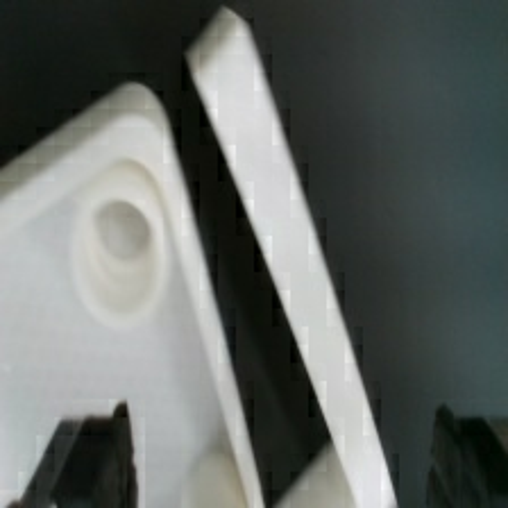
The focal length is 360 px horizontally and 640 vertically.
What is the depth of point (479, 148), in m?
0.199
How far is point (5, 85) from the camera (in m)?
0.132
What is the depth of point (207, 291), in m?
0.173
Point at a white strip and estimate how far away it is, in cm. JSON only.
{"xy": [225, 66], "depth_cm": 12.8}
